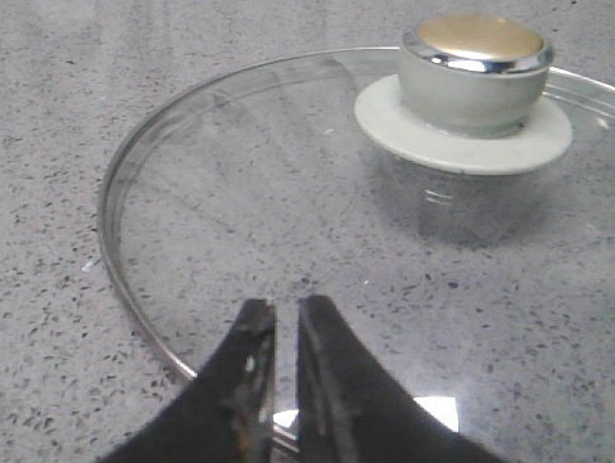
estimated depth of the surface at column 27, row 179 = 236 millimetres.
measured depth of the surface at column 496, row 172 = 194 millimetres.
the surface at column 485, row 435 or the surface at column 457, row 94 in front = The surface at column 485, row 435.
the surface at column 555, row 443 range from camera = 157 millimetres.
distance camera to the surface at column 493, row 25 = 215 millimetres.
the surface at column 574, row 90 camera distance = 313 millimetres.
